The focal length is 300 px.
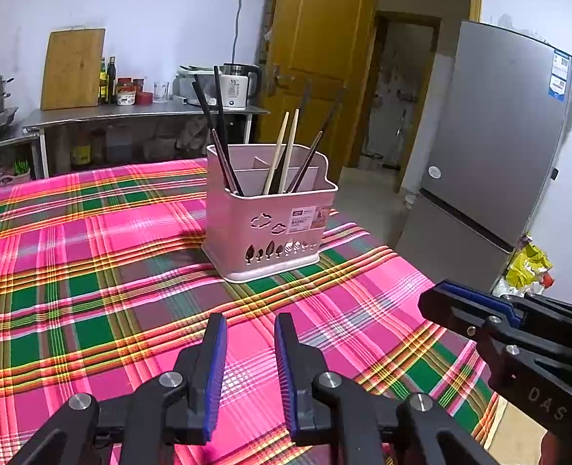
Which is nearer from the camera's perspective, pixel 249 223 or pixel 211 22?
pixel 249 223

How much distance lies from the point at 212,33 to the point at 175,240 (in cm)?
166.2

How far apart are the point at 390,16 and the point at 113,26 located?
2.939m

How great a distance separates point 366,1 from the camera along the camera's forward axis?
5.172ft

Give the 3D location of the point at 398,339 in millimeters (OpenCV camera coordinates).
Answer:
(134, 123, 320)

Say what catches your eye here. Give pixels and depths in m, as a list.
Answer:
- steel counter (140, 112): 1.134 m
- pink utensil basket (272, 220): 0.338 m
- grey fridge (497, 137): 0.869 m
- plaid tablecloth (61, 284): 0.277 m

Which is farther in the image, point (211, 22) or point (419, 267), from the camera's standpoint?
point (211, 22)

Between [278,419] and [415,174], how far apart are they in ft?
10.413

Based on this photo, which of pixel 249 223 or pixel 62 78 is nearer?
pixel 249 223

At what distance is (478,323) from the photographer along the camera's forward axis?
124 millimetres

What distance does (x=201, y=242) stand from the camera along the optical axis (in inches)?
16.05

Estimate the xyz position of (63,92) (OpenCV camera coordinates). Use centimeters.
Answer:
(-111.1, -74.2, 110.3)

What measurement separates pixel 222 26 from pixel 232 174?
5.641ft

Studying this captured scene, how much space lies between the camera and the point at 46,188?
1.506ft

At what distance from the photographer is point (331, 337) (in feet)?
1.014

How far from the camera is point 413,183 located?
9.858 feet

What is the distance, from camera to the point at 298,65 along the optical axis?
156.5 cm

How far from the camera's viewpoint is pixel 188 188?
553 mm
